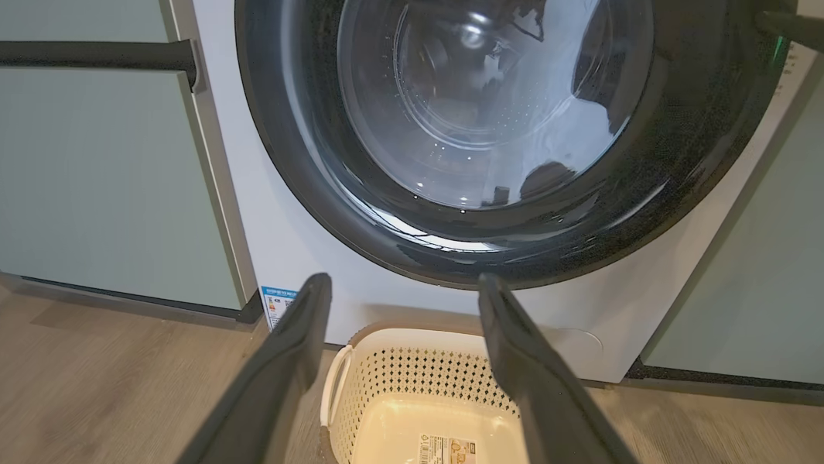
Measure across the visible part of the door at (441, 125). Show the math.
Real size ≈ 45.7 cm
Edge pixels: (255, 125), (757, 125)
Apparent size = 757 - 255 = 502 px
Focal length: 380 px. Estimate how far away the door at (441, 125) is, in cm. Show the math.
Distance from the camera = focal length × real size / apparent size = 380 × 45.7 / 502 = 34.6 cm
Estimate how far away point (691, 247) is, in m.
0.43
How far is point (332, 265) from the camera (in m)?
0.54
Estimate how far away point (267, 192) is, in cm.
48.2
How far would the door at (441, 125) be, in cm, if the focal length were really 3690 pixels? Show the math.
Distance from the camera = focal length × real size / apparent size = 3690 × 45.7 / 502 = 335.9 cm
